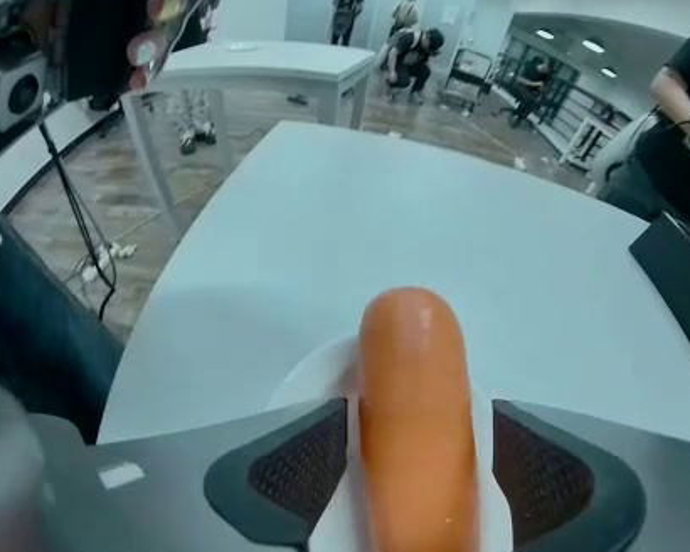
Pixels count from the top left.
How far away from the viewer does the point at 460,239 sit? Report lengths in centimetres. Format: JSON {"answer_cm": 21.3}
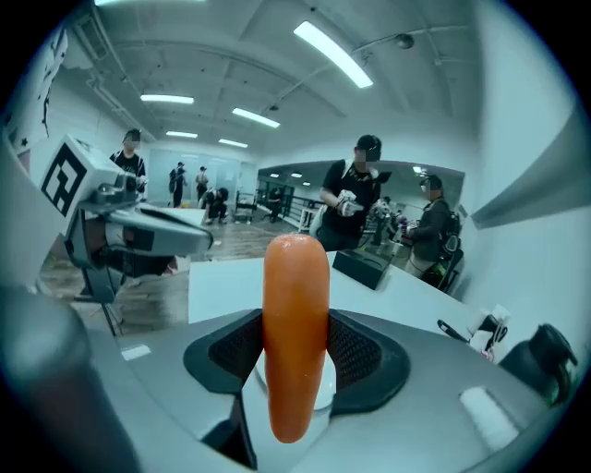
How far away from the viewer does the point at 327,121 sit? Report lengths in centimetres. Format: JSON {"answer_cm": 308.1}
